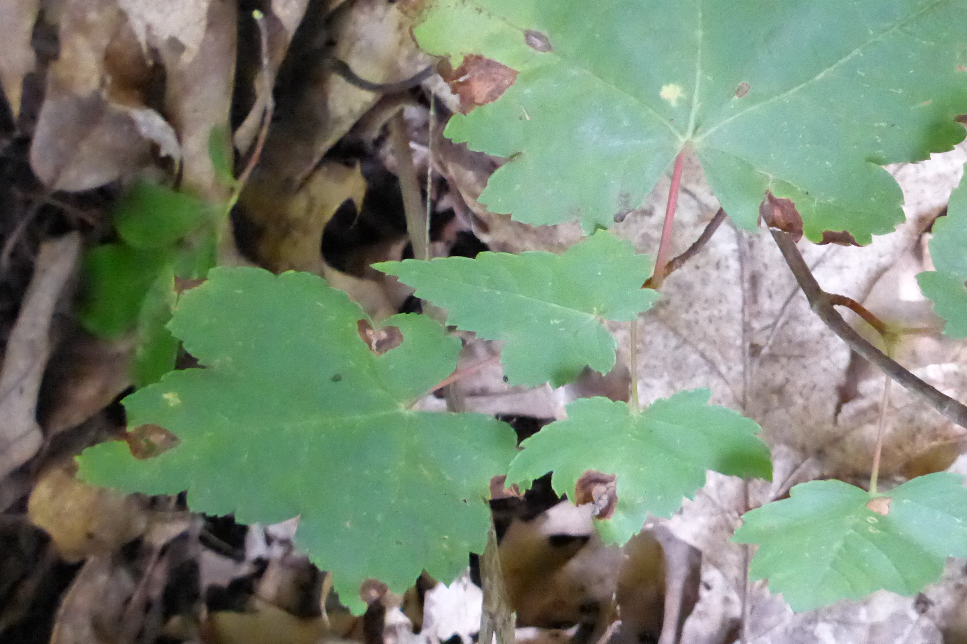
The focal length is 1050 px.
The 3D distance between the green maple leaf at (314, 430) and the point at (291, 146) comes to 8 centimeters.
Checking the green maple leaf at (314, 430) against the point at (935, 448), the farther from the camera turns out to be the point at (935, 448).
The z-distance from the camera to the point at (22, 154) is 24 centimeters.
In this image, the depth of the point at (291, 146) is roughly 23 centimeters.
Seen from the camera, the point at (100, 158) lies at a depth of 23 centimeters.
